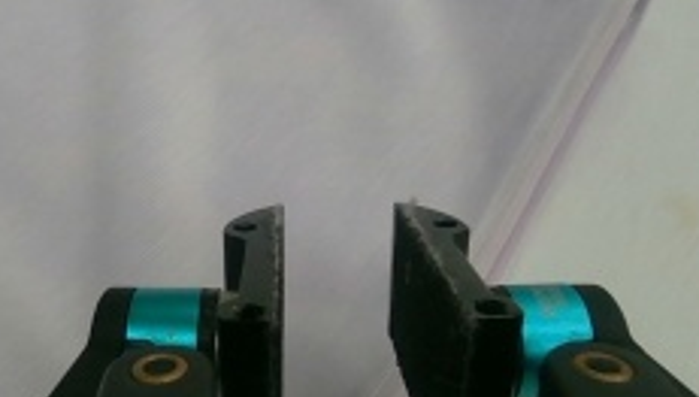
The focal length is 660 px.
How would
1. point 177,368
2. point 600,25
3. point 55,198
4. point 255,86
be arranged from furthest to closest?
point 600,25 → point 255,86 → point 55,198 → point 177,368

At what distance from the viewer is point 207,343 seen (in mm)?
78

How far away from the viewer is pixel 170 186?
163 millimetres

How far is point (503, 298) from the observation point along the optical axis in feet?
0.26

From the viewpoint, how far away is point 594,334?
0.258 feet

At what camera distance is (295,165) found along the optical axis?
0.555 ft

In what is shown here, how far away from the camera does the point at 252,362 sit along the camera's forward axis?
0.252 ft

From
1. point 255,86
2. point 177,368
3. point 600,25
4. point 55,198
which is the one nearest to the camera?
point 177,368

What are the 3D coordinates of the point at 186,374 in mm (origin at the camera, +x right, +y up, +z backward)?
(-17, -19, -67)

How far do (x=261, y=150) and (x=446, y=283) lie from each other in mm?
97

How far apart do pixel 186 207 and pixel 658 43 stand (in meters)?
0.14

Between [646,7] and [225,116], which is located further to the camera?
[646,7]

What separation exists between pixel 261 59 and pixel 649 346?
12.2 centimetres

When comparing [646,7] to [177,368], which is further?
[646,7]

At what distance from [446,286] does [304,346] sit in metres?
0.07

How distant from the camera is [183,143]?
171 mm

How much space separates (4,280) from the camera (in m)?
0.14

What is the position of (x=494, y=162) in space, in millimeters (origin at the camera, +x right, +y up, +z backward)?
(36, 9, -174)

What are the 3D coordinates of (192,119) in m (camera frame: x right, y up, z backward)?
(-0.043, 0.021, -0.176)

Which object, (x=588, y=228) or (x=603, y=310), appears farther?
(x=588, y=228)

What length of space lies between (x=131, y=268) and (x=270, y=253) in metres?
0.07

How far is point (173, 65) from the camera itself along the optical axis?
0.19 m
